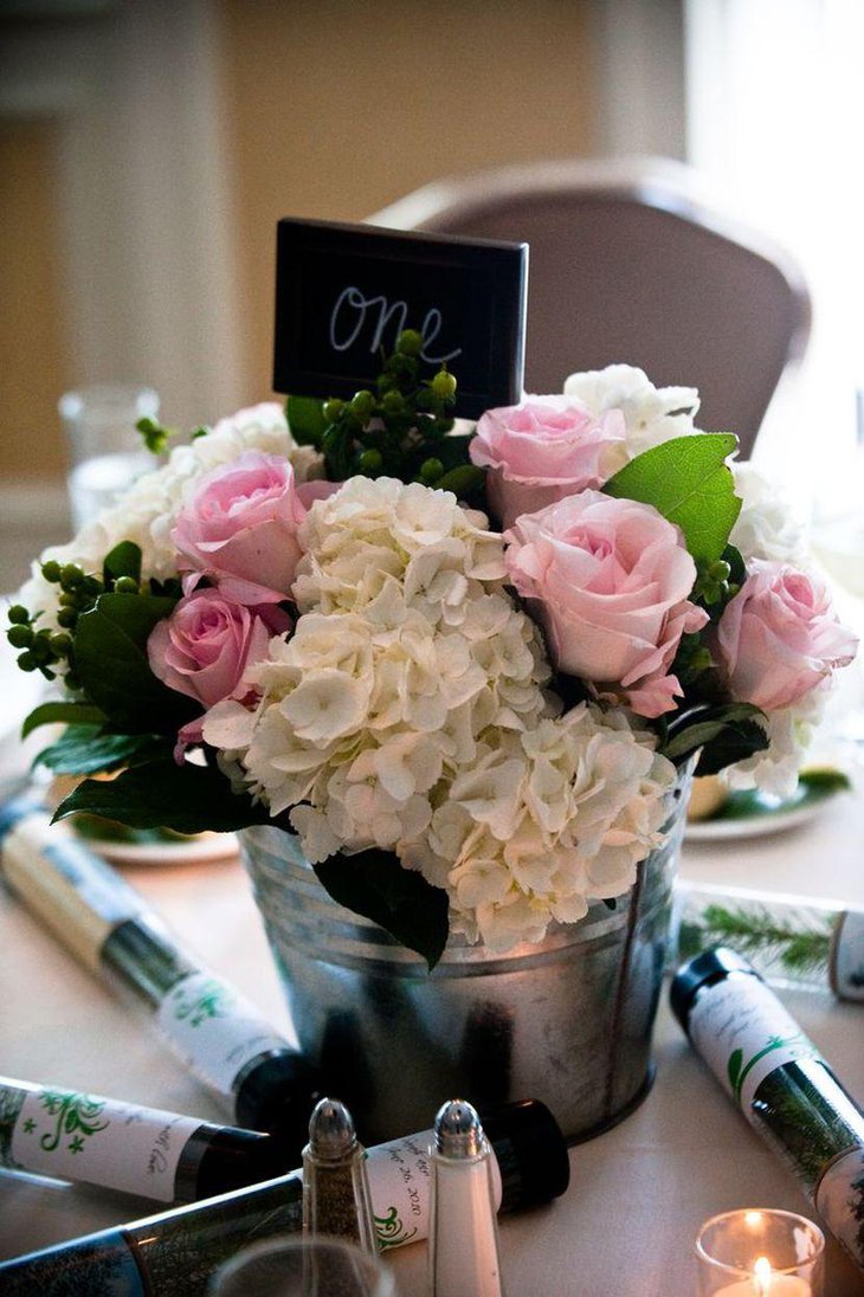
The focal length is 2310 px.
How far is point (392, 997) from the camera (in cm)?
101.3
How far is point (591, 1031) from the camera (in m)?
1.027
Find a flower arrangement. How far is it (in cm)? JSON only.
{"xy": [436, 643], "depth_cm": 91.5}
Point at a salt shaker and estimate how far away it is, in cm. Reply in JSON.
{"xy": [336, 1178], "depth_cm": 86.1}
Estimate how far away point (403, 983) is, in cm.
100.7
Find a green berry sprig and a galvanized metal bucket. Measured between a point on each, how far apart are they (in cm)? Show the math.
Green berry sprig: at (393, 421), depth ≈ 101.9 cm
Galvanized metal bucket: at (470, 999), depth ≈ 100.3 cm
Gap across the image ≈ 25.5 cm
Depth gap = 101.9 - 100.3 = 1.6 cm
Straight-line distance = sqrt(gap across the image^2 + depth gap^2) = sqrt(25.5^2 + 1.6^2) = 25.6 cm
